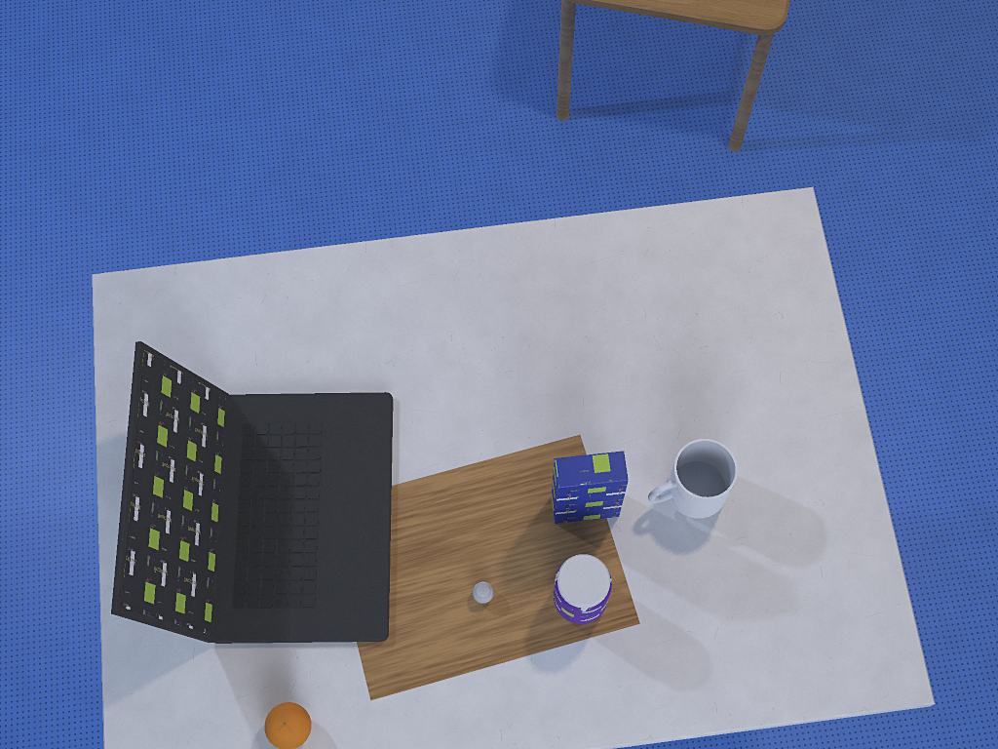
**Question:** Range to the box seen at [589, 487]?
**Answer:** I'd say 5.8 ft.

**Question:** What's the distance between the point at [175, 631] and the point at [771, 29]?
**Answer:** 5.1 ft

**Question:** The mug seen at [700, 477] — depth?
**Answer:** The depth is 6.4 ft.

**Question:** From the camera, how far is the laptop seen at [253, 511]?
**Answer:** Looks like 6.3 ft.

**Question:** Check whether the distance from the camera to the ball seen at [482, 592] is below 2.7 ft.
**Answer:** No.

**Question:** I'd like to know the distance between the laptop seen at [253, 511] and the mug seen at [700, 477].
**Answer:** Close to 2.0 ft.

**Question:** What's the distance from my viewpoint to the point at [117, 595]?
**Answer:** It's about 5.5 ft away.

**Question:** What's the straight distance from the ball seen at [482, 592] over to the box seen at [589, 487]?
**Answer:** Straight line: 0.7 ft.

